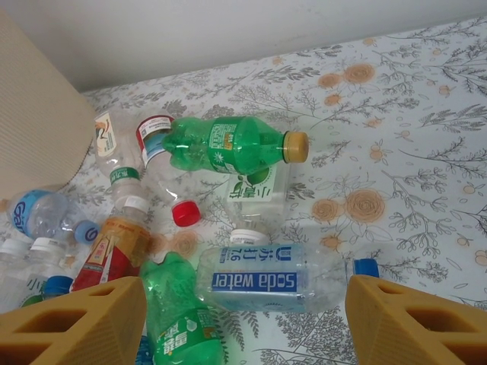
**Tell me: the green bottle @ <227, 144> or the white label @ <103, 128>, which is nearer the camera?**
the green bottle

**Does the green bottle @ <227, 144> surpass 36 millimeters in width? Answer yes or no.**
yes

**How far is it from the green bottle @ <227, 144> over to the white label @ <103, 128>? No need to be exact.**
about 25 centimeters

